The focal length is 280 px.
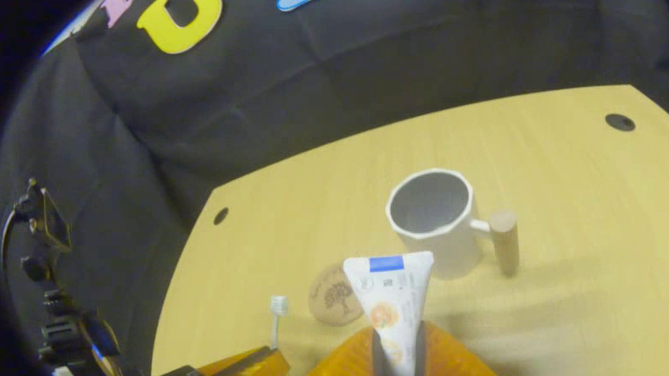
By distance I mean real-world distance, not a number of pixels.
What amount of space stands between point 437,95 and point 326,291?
1.609 ft

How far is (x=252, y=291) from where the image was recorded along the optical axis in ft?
1.223

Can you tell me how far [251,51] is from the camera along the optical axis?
0.575 m

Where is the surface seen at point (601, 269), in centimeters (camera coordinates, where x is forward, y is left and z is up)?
(16.2, -24.8, -7.4)

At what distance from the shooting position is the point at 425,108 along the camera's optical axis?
57.4 cm

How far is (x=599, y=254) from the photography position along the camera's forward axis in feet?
0.569

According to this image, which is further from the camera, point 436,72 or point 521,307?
point 436,72

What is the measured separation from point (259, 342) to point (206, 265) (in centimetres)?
26.7

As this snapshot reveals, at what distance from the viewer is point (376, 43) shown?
0.498m

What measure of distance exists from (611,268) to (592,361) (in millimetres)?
108

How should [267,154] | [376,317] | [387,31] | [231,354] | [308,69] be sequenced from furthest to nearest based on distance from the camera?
[267,154], [308,69], [387,31], [231,354], [376,317]

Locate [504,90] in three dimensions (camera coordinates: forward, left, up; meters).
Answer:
(0.481, -0.337, 0.256)

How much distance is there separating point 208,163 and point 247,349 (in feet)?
2.498

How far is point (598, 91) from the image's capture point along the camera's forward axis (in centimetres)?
33.8

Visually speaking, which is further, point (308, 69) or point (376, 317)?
point (308, 69)

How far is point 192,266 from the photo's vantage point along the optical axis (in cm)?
53.9

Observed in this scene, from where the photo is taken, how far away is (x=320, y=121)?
2.221 feet

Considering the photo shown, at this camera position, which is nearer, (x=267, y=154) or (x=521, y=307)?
(x=521, y=307)

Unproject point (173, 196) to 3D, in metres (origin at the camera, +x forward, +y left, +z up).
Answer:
(1.090, 0.718, -0.006)

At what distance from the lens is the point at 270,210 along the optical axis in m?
0.504

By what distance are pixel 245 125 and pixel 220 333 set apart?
0.597 meters

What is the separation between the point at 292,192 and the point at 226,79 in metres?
0.423

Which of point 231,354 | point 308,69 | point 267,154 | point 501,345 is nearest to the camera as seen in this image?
point 501,345
